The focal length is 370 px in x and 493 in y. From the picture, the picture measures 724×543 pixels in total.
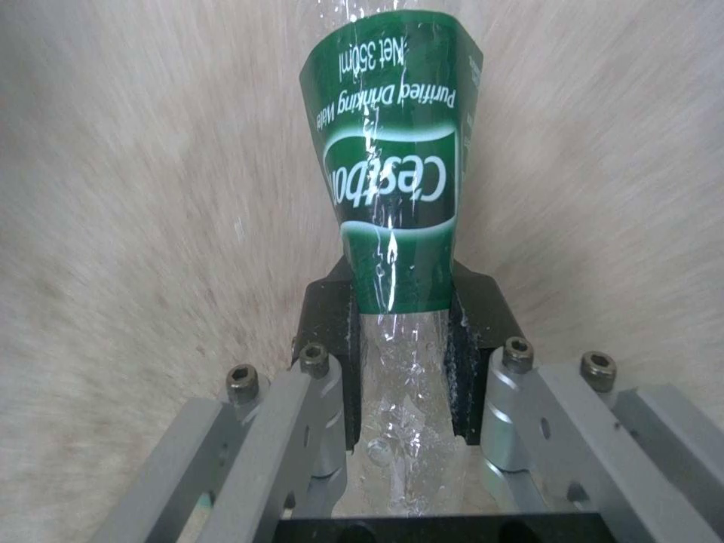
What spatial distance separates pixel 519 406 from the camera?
84 mm

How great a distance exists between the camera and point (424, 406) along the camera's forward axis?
0.111 meters

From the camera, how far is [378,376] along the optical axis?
11.0cm

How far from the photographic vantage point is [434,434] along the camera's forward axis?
4.44 inches

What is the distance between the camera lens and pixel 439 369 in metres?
0.110

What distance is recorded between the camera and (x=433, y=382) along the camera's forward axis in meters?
0.110

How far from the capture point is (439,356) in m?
0.110

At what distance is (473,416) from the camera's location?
0.323 feet
